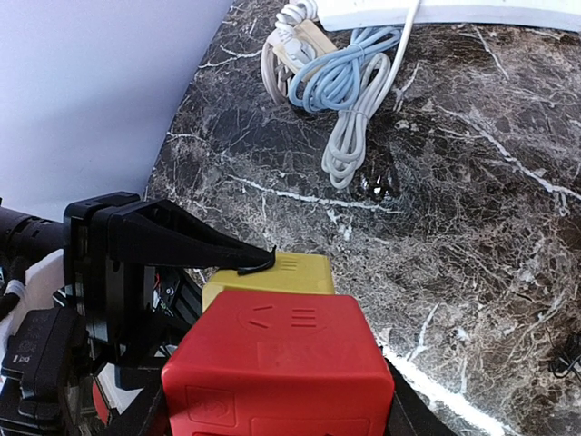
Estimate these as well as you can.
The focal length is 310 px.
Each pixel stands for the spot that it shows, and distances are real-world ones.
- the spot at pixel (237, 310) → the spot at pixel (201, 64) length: 637 millimetres.
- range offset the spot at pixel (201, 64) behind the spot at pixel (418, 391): 516 millimetres.
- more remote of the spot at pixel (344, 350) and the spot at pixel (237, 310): The spot at pixel (237, 310).
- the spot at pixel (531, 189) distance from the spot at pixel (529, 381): 177 millimetres.
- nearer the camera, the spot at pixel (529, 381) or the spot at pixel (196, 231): The spot at pixel (196, 231).
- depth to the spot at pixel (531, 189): 222 millimetres.
